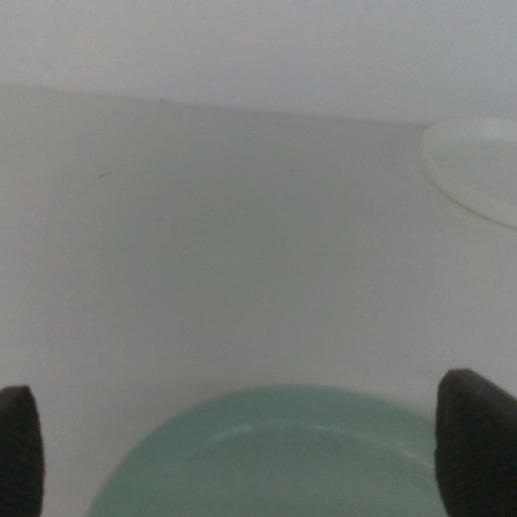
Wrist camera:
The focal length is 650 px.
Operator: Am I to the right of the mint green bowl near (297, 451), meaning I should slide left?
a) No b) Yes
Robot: a) No
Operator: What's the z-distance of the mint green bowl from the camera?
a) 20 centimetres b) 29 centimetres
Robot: b) 29 centimetres
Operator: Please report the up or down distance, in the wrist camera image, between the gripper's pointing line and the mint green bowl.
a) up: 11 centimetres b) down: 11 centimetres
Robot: b) down: 11 centimetres
